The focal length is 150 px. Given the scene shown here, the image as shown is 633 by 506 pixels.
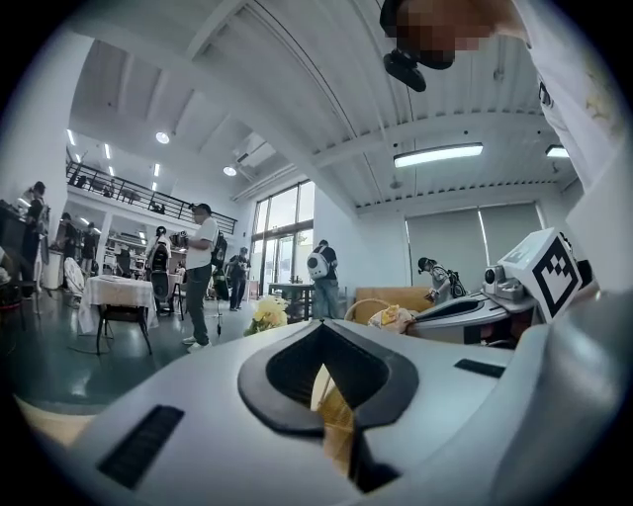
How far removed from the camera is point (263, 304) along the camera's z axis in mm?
449

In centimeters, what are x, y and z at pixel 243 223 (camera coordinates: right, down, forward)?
(-316.6, -109.2, 592.0)

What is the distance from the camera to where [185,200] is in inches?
169.27

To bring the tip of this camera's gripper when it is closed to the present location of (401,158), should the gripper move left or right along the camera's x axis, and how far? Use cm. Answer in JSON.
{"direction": "right", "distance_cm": 98.5}

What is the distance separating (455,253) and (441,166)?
1.788m

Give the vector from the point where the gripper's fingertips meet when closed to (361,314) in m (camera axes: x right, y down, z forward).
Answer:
(0.901, 1.327, 2.825)

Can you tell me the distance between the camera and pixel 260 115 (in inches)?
44.22

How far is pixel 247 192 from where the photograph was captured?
5708mm

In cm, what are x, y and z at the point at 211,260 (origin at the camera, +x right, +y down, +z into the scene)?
(-119.0, 12.2, 145.2)

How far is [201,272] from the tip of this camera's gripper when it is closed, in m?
1.741

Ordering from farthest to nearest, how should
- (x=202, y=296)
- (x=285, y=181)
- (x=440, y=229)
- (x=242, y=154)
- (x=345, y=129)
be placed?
1. (x=285, y=181)
2. (x=242, y=154)
3. (x=440, y=229)
4. (x=345, y=129)
5. (x=202, y=296)

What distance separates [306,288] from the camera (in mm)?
2581

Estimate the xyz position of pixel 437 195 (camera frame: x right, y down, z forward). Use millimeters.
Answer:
(2589, -1182, 2634)

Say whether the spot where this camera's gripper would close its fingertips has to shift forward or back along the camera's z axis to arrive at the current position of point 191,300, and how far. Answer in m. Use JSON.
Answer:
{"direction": "forward", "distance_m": 1.114}

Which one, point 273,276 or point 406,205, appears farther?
point 273,276

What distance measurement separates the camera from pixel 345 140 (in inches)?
67.09

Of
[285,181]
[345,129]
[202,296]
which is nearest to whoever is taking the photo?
[202,296]

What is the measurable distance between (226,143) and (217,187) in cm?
192.3

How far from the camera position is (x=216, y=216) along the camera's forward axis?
5.413 meters

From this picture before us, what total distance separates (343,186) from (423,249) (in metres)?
2.166

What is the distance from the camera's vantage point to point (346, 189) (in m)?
2.835

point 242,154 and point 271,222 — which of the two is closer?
point 242,154

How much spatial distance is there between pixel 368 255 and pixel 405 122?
2588 mm

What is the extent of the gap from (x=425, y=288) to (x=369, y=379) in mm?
3216

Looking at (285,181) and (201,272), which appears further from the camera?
(285,181)

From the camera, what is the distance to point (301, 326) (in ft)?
0.315

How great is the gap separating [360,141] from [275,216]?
4.466m
